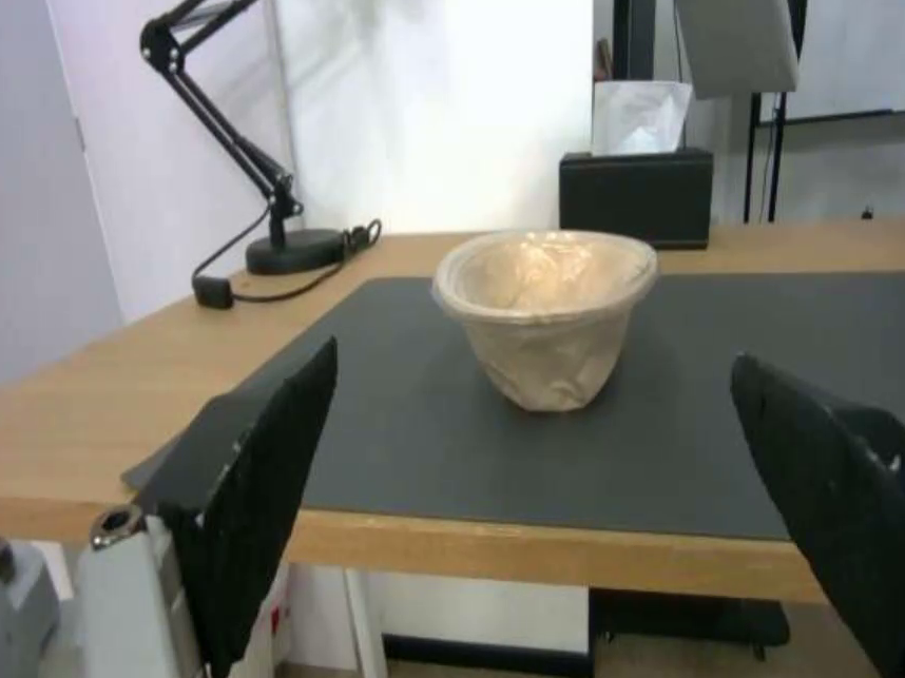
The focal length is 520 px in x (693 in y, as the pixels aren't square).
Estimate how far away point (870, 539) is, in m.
0.084
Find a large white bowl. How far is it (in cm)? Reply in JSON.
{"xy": [519, 321], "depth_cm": 27.2}
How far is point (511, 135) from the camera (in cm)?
84.0
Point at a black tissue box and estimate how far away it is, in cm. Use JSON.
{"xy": [650, 197], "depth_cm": 67.3}
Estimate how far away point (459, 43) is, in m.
0.819
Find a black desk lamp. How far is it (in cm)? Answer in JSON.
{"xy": [299, 250], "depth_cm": 71.7}
